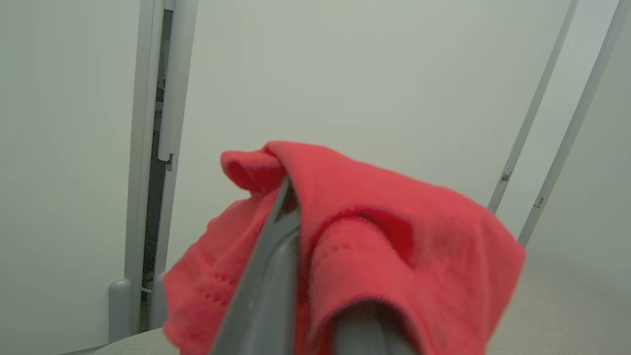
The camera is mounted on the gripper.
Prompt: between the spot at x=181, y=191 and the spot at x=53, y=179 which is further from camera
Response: Between the spot at x=181, y=191 and the spot at x=53, y=179, the more distant from the lens is the spot at x=181, y=191.

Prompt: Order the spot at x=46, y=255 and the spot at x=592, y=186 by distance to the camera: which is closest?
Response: Of the spot at x=46, y=255 and the spot at x=592, y=186, the lower depth value goes to the spot at x=46, y=255.

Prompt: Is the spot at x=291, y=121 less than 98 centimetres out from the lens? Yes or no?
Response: Yes.

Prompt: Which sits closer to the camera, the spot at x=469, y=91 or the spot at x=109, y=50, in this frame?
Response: Between the spot at x=469, y=91 and the spot at x=109, y=50, the one that comes first in depth is the spot at x=109, y=50.

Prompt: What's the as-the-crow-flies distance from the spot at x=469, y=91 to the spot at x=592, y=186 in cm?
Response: The direct distance between the spot at x=469, y=91 and the spot at x=592, y=186 works out to 45.8 centimetres.

